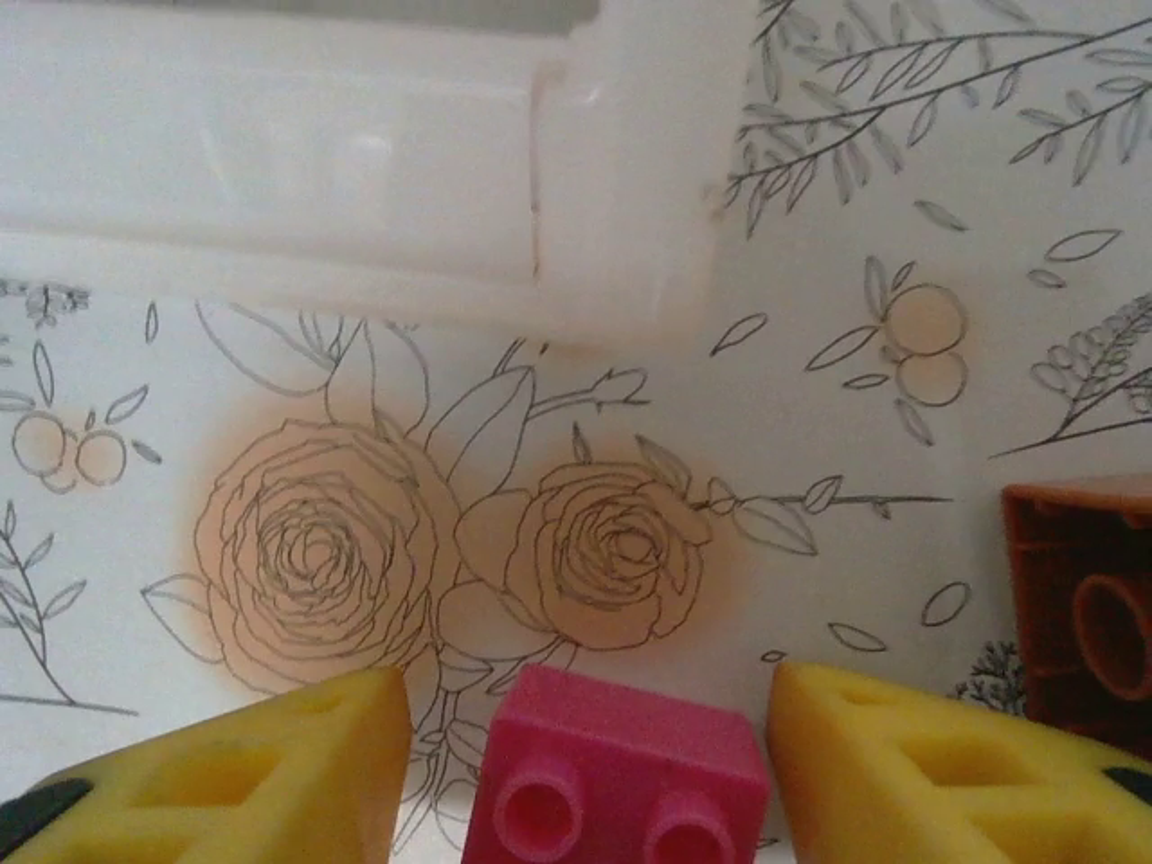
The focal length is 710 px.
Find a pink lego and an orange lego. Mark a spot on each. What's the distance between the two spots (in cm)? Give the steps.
Pink lego: pixel (612, 783), depth ≈ 7.6 cm
Orange lego: pixel (1080, 612), depth ≈ 8.2 cm
Gap in the image plane ≈ 5.8 cm
Depth gap = 8.2 - 7.6 = 0.6 cm
Distance = √(gap in the image plane² + depth gap²) = √(5.8² + 0.6²) = 5.8 cm
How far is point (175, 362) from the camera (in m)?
0.10
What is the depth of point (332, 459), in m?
0.10
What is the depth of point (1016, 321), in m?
0.09
